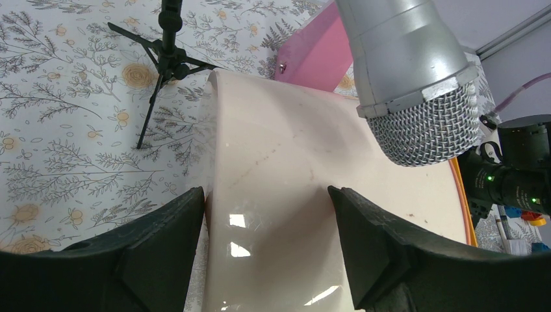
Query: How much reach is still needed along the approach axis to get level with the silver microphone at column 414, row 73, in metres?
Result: About 0.012 metres, forward only.
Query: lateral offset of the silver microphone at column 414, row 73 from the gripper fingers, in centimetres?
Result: Should be 5.5 centimetres right.
